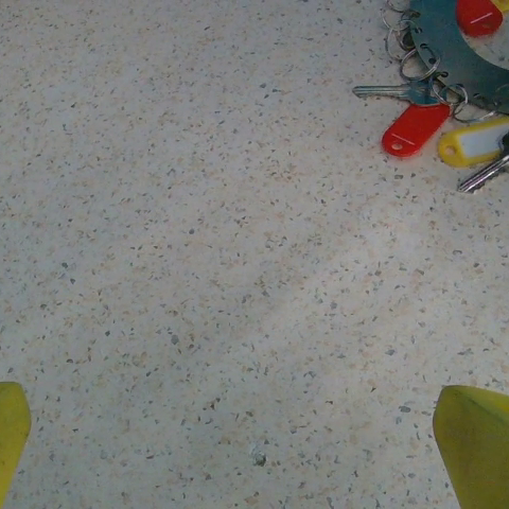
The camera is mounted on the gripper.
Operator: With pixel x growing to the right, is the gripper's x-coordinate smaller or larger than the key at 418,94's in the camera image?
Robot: Smaller
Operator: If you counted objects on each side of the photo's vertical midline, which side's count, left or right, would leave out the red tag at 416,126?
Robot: Left
